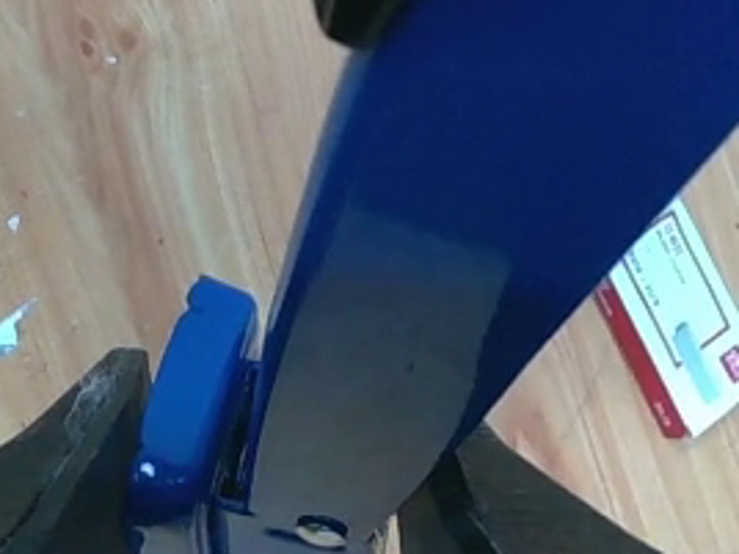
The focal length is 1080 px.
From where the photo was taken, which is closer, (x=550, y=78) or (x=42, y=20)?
(x=550, y=78)

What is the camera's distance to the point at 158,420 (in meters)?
0.12

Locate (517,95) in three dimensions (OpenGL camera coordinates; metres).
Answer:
(0.009, 0.011, -0.063)

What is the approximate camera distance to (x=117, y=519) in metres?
0.12

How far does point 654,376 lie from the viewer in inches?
13.11

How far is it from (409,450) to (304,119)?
8.31 inches

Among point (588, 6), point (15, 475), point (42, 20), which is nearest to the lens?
point (588, 6)

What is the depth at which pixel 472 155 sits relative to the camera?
0.221 feet

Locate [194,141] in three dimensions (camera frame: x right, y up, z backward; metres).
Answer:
(-0.048, 0.037, -0.289)

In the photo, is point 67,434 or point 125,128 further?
point 125,128

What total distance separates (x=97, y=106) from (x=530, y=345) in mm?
217

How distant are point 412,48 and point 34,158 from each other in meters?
0.23

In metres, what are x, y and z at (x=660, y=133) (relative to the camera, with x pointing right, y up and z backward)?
(0.017, 0.008, -0.063)

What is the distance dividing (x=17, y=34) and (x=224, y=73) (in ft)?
0.18

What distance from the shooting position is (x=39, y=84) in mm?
273

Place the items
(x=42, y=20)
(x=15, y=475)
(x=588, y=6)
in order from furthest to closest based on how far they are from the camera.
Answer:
(x=42, y=20), (x=15, y=475), (x=588, y=6)

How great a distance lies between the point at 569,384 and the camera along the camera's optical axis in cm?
33.0

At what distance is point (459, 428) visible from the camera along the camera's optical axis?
9.8cm

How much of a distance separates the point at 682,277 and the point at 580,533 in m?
0.27

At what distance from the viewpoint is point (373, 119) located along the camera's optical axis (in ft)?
0.22

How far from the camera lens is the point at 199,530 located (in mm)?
122

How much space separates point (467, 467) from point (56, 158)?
19.8 cm

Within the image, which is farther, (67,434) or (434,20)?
(67,434)
